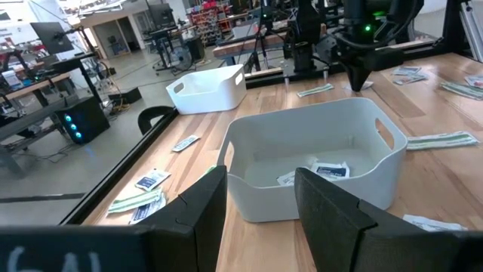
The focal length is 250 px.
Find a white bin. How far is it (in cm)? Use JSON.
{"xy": [216, 94], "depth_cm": 61.8}
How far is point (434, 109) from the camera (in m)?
0.413
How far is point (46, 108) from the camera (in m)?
2.993
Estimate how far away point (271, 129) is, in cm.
37.3
